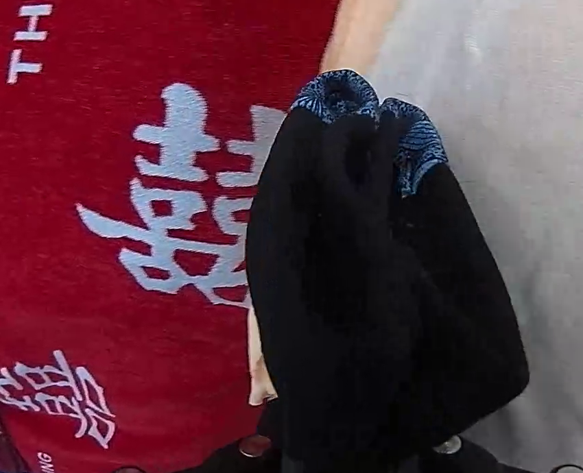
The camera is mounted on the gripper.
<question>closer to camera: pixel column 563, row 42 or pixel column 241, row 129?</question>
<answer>pixel column 563, row 42</answer>
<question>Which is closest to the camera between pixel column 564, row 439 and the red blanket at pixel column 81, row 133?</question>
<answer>pixel column 564, row 439</answer>
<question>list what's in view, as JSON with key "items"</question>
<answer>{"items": ["black cloth item with blue patterned trim", "red fabric with pale lettering", "light grey fabric"]}</answer>
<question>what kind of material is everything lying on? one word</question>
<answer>fabric</answer>
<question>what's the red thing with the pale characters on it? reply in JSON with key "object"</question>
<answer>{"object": "red towel or blanket"}</answer>
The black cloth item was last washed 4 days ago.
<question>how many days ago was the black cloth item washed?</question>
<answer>It was last washed 4 days ago.</answer>
